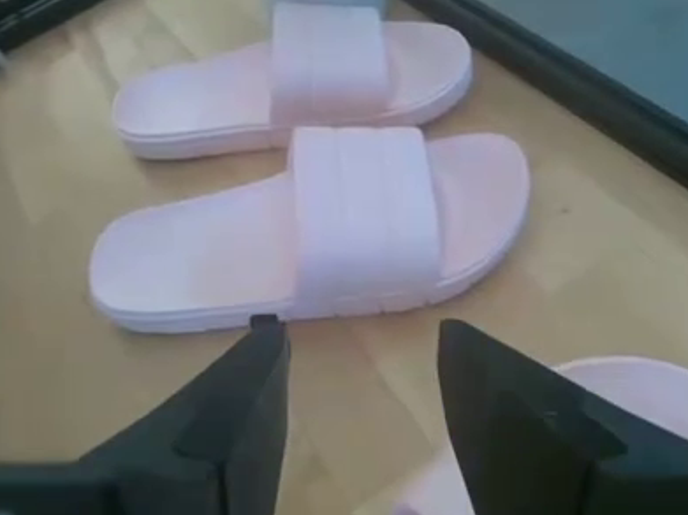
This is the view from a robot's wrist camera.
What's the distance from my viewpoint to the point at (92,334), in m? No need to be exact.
Somewhere near 0.33 meters.
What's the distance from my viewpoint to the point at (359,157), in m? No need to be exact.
Somewhere near 0.30 meters.
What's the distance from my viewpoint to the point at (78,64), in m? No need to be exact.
Somewhere near 0.50 meters.
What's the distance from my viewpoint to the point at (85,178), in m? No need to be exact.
Somewhere near 0.41 meters.
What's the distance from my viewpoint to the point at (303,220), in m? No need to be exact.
Somewhere near 0.28 meters.
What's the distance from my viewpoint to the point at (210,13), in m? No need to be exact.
Somewhere near 0.51 meters.
